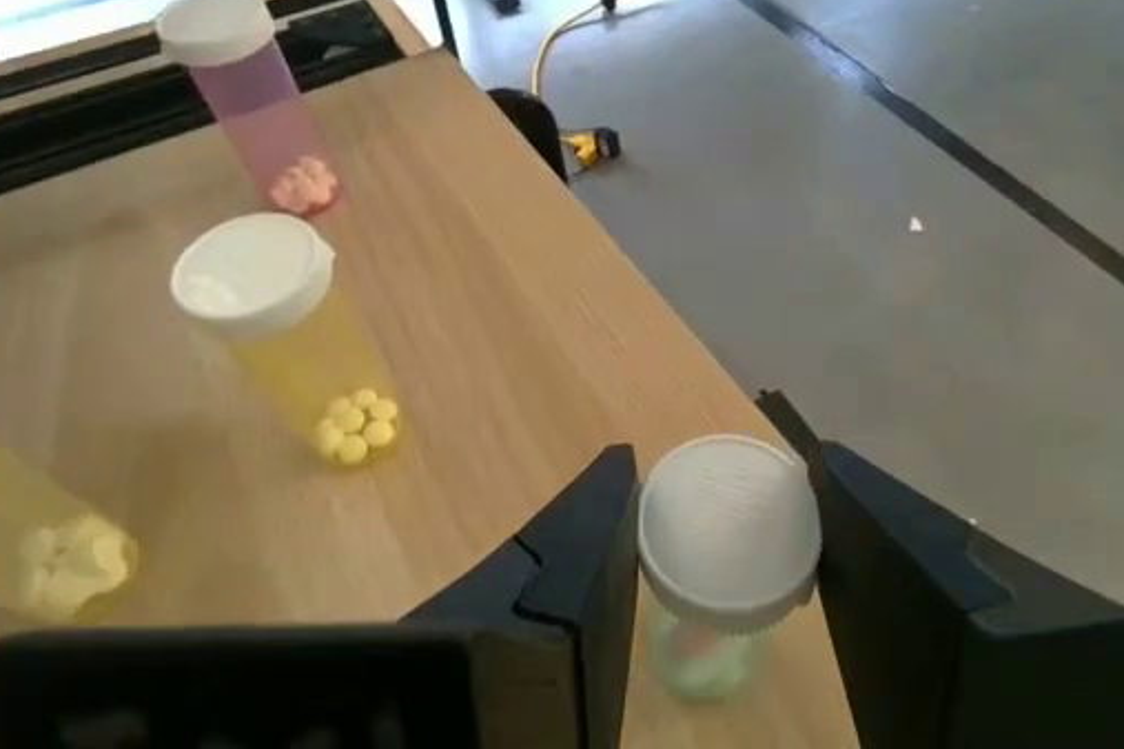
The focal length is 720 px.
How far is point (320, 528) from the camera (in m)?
0.165
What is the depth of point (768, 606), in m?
0.089
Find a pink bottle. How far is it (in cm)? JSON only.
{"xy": [213, 25], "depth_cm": 17.8}
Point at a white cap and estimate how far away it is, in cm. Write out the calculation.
Location: (730, 528)
Endpoints: (730, 435), (730, 632)
Size in pixels = 632 - 435 = 197 px
Actual size ≈ 2.5 cm
Depth = focal length * actual size / size in pixels = 720 * 2.5 / 197 = 9.1 cm
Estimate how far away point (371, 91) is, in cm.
25.9
